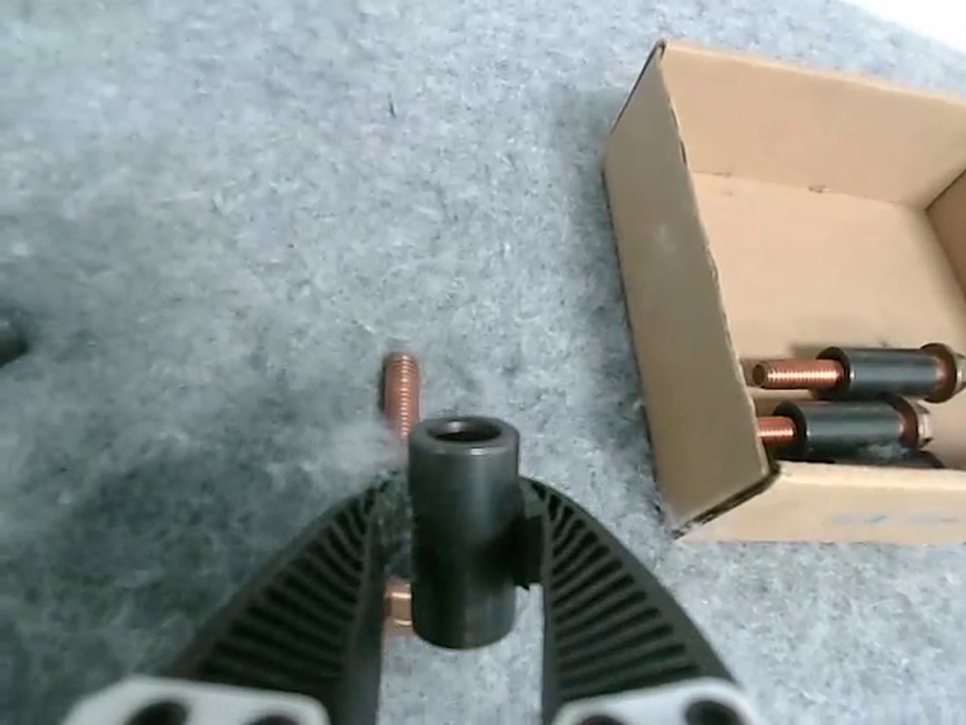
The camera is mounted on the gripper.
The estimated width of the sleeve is 1.7cm.
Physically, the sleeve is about 3.9cm in length.
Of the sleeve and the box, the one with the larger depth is the box.
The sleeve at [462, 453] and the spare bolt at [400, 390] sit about 7.8cm from each other.
